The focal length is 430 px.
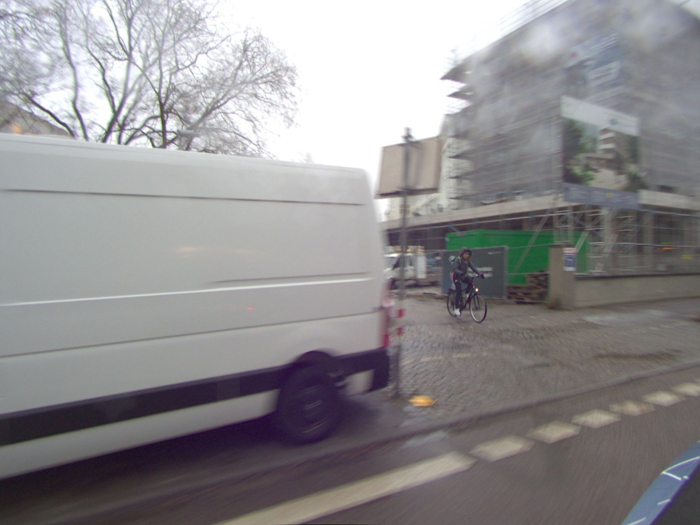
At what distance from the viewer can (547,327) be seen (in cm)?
1041

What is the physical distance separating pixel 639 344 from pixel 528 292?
705cm

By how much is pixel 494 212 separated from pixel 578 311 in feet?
74.7

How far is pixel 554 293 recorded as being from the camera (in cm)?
1388

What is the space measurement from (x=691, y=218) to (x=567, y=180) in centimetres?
2596

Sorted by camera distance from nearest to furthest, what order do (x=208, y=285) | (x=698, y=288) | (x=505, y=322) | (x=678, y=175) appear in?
(x=208, y=285) < (x=505, y=322) < (x=698, y=288) < (x=678, y=175)

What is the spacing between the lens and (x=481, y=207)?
3581 cm

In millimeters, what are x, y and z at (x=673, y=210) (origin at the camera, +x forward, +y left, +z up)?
(34251, -24500, 3838)

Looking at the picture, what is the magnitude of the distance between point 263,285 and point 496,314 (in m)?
9.84

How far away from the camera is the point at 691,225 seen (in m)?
33.5

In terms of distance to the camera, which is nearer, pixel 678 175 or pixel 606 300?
pixel 606 300

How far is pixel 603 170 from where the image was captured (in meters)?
16.0

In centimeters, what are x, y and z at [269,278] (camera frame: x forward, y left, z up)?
(359, 68, -13)

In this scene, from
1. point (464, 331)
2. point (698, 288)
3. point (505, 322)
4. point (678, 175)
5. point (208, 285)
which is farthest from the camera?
point (678, 175)

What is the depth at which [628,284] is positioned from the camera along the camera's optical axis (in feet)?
51.4

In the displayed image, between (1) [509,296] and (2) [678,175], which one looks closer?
(1) [509,296]

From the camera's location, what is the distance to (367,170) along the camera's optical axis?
169 inches

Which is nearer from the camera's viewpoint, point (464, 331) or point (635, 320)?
point (464, 331)

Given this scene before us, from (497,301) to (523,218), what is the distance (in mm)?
25155

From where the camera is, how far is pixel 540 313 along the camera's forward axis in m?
12.6

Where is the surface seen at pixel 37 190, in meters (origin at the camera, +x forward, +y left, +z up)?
(2.72, 2.04, 0.45)

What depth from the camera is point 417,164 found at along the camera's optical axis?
17.8ft

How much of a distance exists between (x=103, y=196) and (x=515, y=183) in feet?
126
